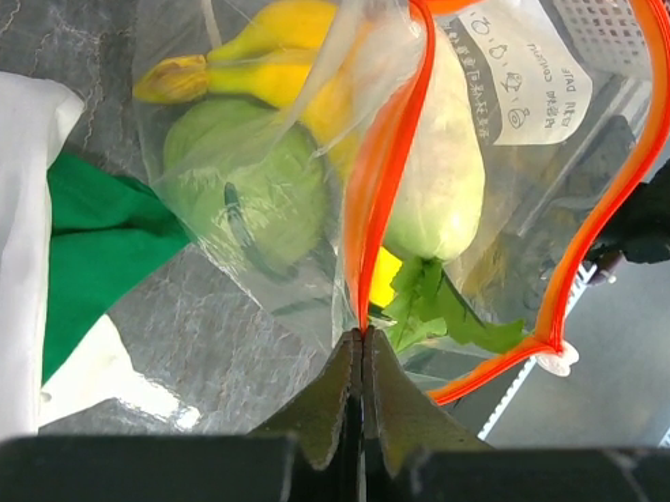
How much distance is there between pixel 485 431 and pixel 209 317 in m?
0.316

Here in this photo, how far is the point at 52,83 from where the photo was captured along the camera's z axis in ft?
0.930

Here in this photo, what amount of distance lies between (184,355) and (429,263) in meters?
0.215

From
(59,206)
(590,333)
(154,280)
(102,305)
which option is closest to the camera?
(59,206)

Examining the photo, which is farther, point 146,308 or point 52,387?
point 146,308

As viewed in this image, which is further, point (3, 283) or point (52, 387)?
point (52, 387)

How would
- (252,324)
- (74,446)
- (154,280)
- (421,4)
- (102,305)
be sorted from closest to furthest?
(74,446) < (421,4) < (102,305) < (154,280) < (252,324)

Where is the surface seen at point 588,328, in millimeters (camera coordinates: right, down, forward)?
(286, 87, 580)

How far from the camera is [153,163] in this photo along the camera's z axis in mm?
329

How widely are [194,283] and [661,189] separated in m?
0.374

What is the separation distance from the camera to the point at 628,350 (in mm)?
628

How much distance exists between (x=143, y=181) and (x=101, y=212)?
0.124 feet

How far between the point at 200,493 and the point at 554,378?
0.606 m

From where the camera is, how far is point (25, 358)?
0.234 m

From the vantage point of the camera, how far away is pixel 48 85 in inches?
10.94

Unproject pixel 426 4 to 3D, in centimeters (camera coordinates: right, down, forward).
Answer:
(2.9, -7.8, 17.0)

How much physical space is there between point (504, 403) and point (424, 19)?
18.01 inches

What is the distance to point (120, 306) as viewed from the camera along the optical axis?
1.114 ft

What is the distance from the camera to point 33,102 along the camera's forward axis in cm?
26.2

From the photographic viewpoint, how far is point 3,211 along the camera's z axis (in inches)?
9.75

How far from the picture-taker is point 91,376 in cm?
33.0

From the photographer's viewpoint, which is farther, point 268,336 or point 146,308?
point 268,336

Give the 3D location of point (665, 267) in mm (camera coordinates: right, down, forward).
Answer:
(408, 20, 632)
